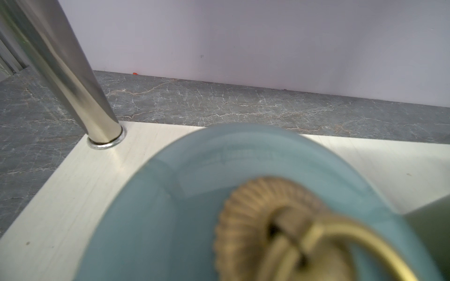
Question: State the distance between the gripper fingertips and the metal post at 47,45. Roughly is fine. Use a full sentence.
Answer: From the end effector fingertips to the metal post at 47,45 it is 6 inches.

